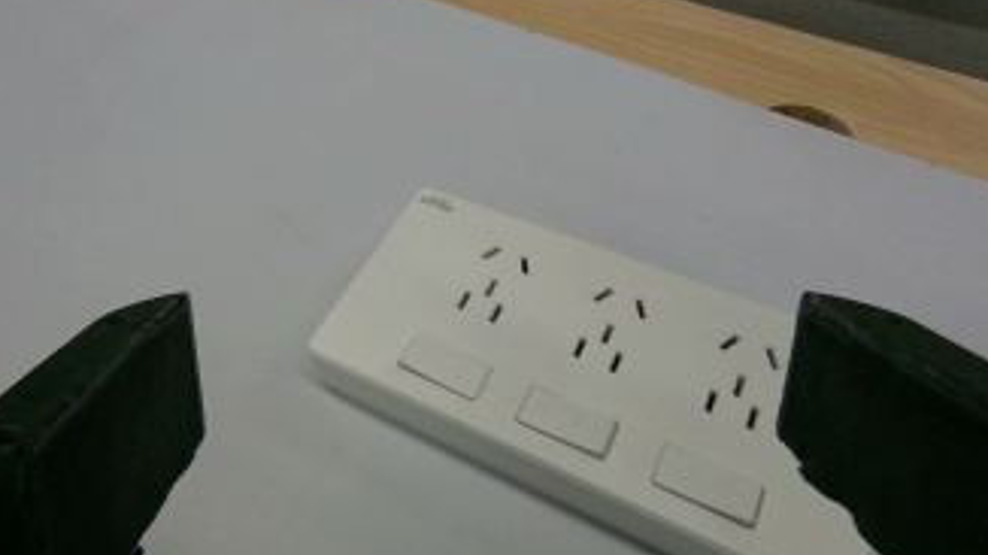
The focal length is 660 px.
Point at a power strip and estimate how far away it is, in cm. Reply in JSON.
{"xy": [580, 380], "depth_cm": 21.5}
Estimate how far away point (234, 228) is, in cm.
30.1
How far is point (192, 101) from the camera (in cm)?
35.8
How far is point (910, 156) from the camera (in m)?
0.317
